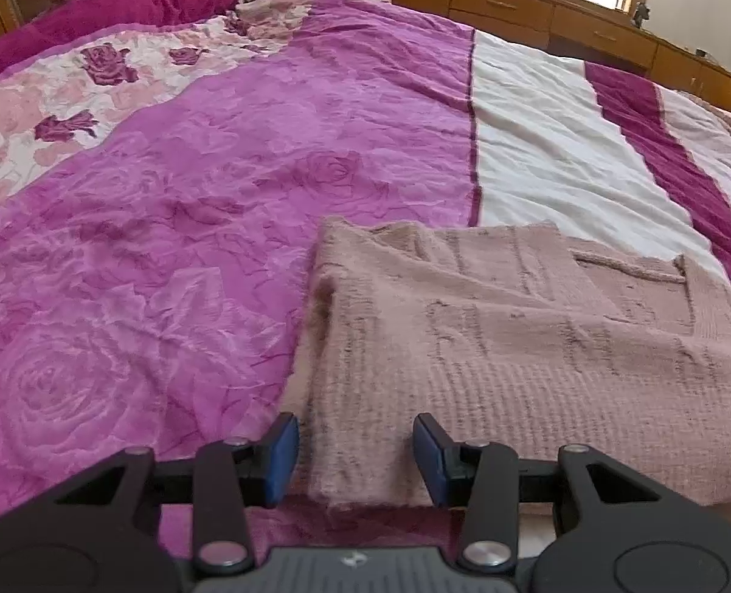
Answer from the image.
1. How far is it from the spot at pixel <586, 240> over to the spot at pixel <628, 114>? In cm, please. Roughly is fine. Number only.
67
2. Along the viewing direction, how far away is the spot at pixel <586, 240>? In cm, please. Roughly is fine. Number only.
36
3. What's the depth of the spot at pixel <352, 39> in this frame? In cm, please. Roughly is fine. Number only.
84
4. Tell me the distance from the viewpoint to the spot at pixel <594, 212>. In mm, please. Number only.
404
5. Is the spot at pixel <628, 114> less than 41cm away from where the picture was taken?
No
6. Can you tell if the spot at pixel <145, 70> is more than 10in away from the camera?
Yes
